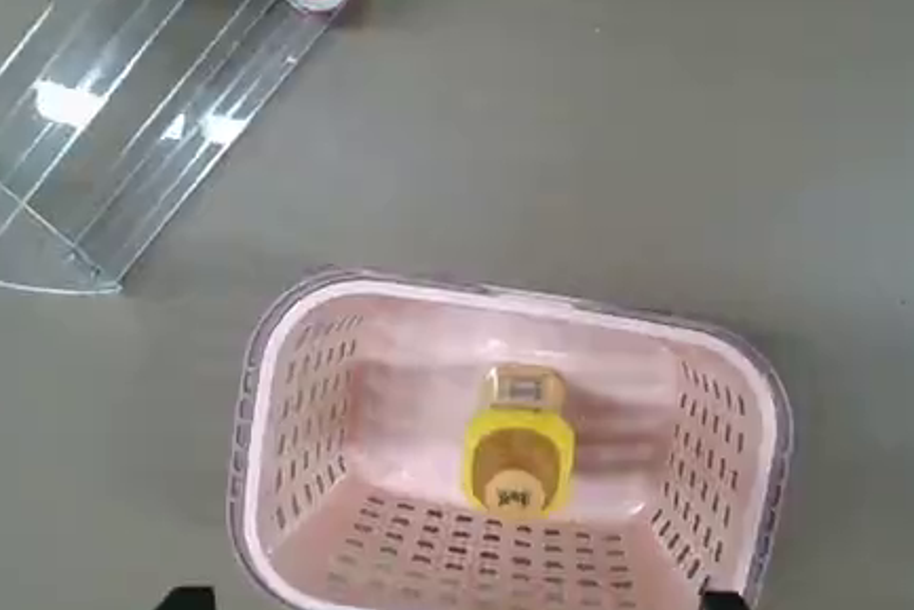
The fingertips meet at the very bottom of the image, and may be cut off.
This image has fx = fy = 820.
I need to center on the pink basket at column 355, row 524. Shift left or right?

Going by the photo, left.

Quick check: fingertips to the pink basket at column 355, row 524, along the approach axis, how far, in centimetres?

39.0 cm or so.

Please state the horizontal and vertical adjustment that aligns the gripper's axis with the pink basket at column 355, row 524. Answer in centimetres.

It's 10.1 cm left and 12.9 cm down.

